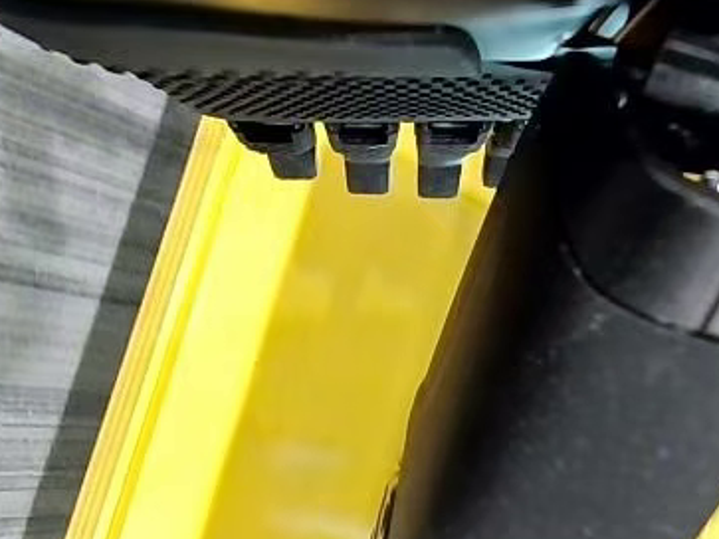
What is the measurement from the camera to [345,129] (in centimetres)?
16.7

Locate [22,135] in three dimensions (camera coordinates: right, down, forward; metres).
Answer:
(-0.304, -0.123, 0.572)

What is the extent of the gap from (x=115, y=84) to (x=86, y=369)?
293 mm

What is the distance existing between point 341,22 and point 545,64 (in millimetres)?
28

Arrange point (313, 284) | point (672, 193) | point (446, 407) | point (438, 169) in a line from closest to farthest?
point (672, 193) → point (446, 407) → point (438, 169) → point (313, 284)

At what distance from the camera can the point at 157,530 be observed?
526 mm

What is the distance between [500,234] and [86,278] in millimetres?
629

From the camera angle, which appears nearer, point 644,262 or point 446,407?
point 644,262

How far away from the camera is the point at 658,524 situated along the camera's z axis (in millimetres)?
81

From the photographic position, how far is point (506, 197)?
0.078 metres

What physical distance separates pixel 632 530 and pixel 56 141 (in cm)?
62.2

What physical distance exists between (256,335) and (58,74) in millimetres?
309

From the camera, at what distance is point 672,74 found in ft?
0.205

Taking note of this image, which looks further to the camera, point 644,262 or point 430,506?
point 430,506

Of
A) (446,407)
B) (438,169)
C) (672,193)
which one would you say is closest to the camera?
(672,193)

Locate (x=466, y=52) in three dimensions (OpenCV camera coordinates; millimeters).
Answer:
(12, -24, 65)

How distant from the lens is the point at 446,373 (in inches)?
3.52

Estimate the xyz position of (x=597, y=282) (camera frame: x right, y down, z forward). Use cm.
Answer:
(2.8, 0.1, 6.7)

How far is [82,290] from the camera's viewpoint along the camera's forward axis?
2.089ft

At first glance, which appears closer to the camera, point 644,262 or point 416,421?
point 644,262

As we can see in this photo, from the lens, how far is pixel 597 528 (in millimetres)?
83

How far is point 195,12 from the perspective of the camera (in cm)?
5.9

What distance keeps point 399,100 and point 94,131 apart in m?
0.591
